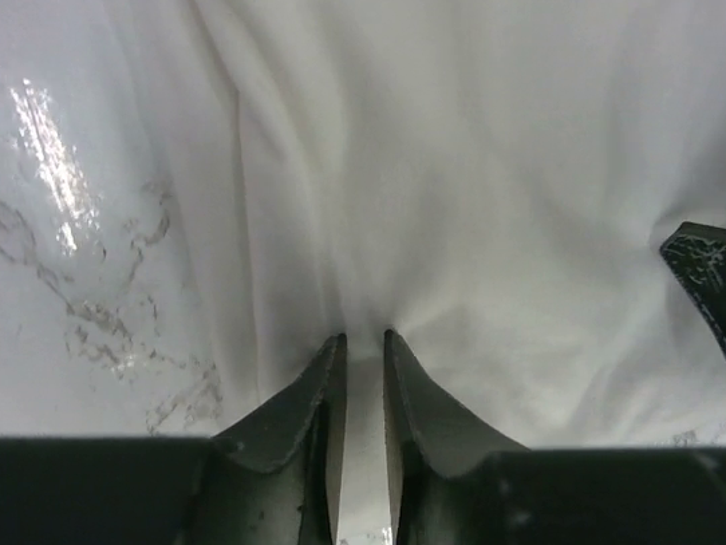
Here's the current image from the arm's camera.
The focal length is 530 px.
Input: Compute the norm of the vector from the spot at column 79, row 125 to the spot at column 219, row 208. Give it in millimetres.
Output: 34 millimetres or so.
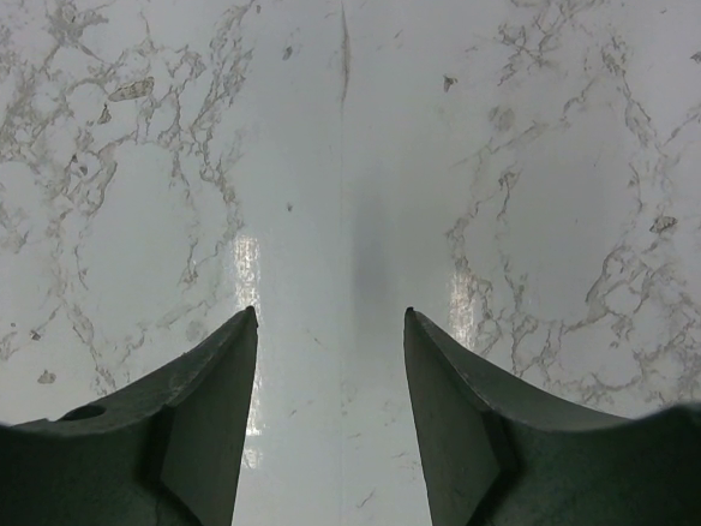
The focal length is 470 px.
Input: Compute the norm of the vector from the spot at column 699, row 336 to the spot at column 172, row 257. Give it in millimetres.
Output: 274 millimetres or so.
